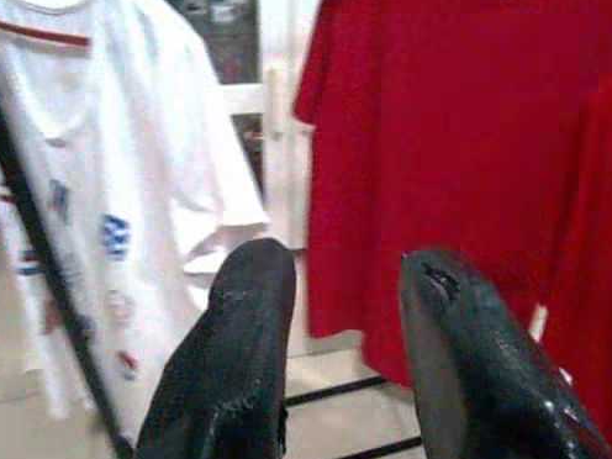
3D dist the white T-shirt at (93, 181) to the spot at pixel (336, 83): 12 inches
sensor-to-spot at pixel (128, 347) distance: 22 inches
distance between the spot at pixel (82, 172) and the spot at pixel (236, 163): 7 inches
